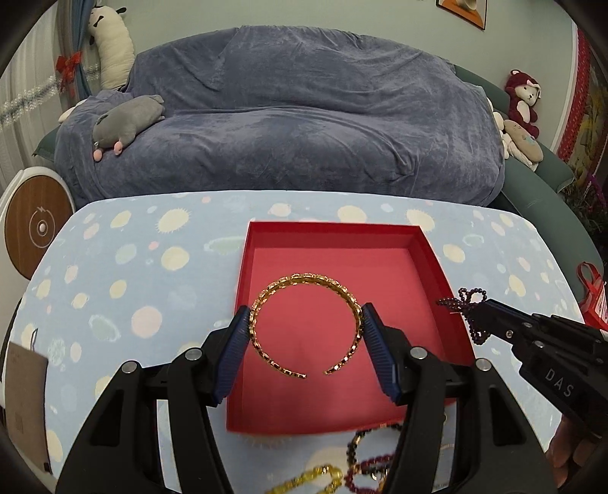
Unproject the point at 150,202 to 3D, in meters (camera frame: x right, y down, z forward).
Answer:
(-0.311, -0.090, 0.395)

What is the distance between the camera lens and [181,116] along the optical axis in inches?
37.25

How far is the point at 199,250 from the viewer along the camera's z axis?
319mm

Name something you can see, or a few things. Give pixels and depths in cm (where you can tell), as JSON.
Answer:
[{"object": "empty red box", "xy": [425, 250], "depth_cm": 29.0}, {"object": "blue-grey throw", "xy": [288, 125], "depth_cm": 79.9}, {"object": "open gold cuff bangle", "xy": [304, 279]}, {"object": "grey plush toy", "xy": [125, 121], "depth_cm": 66.9}, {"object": "dark purple bead strand", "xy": [469, 300]}, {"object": "brown card", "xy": [25, 395]}]

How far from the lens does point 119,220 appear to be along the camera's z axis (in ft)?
1.165

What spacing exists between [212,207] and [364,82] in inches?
41.58

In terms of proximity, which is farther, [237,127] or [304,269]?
[237,127]

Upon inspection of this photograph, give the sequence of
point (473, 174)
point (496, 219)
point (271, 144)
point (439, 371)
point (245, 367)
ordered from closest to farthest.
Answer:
point (439, 371) → point (245, 367) → point (496, 219) → point (271, 144) → point (473, 174)

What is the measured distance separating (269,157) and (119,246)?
1.912ft

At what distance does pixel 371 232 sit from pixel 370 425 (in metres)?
0.239

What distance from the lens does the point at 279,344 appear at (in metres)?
0.234

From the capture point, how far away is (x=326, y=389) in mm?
202

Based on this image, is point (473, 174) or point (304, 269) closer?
point (304, 269)

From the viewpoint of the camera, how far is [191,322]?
0.242m

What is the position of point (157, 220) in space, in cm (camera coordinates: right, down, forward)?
(-26.4, -4.7, 35.8)

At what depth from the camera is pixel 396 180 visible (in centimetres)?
84.7

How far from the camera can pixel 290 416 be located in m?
0.181

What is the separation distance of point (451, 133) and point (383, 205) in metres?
0.864
